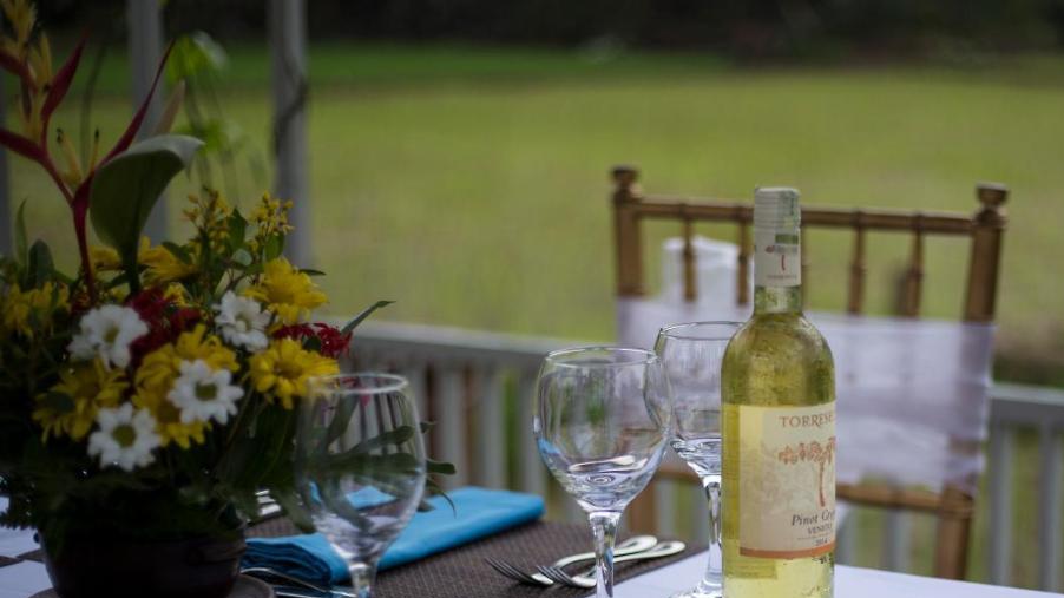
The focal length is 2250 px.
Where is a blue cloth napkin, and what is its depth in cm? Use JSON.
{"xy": [411, 541], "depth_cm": 169.8}
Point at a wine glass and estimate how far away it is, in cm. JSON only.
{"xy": [361, 506], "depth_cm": 128.1}
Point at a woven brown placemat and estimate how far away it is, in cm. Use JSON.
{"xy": [473, 584], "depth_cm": 163.2}
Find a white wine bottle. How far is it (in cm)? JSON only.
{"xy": [776, 457], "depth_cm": 137.0}
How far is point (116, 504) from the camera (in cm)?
141.4
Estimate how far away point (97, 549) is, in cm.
141.6
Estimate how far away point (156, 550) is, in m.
1.42
